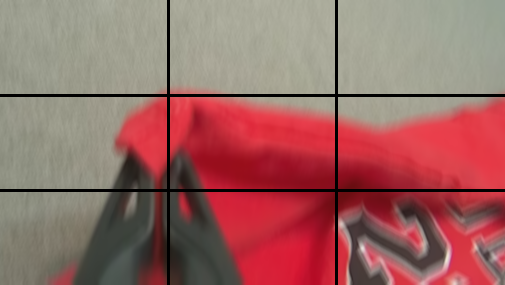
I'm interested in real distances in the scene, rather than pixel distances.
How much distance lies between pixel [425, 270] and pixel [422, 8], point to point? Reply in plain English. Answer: I get 11.0 in.
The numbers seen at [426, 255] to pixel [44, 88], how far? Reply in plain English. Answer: Best guess: 7.9 in.
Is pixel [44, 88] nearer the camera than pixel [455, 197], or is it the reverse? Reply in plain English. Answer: Looks like pixel [44, 88].
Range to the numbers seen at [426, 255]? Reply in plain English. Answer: About 9.4 in from the camera.
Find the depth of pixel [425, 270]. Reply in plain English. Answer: About 9.2 in from the camera.
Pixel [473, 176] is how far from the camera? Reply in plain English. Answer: I'd estimate 10.0 in.
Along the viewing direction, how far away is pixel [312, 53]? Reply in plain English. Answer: Roughly 11.5 in.
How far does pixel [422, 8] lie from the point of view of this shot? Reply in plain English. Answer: Around 17.1 in.
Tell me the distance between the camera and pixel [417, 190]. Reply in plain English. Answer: 9.2 in.
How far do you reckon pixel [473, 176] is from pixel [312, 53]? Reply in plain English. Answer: Around 4.4 in.
